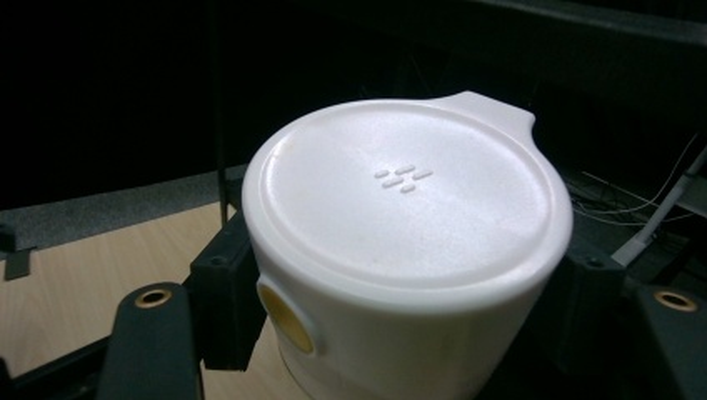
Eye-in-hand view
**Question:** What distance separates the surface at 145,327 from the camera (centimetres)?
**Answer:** It's 6.0 centimetres away.

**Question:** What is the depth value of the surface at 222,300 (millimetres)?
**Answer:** Its depth is about 74 millimetres.

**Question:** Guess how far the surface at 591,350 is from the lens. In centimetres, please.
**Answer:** 7.6 centimetres from the camera.

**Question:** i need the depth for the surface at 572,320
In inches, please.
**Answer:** The camera is 2.9 inches from the surface at 572,320.

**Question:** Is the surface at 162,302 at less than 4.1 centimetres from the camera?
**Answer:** Nope.

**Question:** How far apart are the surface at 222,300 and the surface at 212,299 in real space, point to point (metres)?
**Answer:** That's roughly 0.002 metres.

